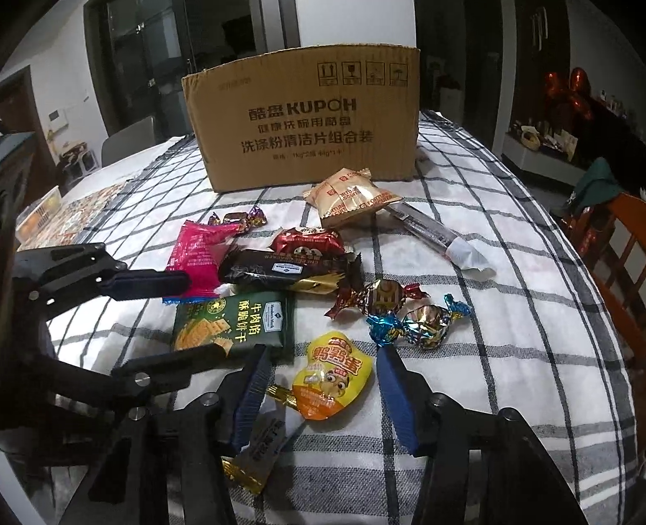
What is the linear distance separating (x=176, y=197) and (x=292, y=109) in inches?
7.95

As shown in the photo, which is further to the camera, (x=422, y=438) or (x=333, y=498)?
(x=333, y=498)

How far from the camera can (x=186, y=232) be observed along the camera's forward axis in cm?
18.4

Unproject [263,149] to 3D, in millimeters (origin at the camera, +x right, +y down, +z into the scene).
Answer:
(-60, -118, 244)

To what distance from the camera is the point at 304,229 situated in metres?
0.187

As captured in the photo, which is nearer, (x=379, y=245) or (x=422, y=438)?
(x=422, y=438)

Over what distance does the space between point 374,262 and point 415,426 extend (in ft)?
0.428

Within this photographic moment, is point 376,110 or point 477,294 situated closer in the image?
point 477,294

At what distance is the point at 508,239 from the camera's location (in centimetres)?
18.9

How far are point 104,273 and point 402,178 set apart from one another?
280 millimetres

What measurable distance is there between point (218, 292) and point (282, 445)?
10.6 centimetres

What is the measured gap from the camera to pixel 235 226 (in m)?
0.202

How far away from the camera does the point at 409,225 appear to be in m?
0.196

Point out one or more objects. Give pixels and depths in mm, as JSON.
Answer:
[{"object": "green cracker packet", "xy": [232, 323], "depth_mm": 142}, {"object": "yellow egg-snack pouch", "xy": [333, 377], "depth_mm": 110}, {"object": "gold-ended bar wrapper", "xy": [261, 449], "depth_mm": 92}, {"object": "brown cardboard box", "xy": [307, 118], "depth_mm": 219}, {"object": "long stick snack", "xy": [429, 235], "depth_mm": 183}]

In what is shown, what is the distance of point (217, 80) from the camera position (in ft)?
0.609

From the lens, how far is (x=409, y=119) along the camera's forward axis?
0.213m

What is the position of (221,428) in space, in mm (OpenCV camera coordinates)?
(-31, 49, 62)

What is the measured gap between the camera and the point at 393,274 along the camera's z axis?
0.173 meters
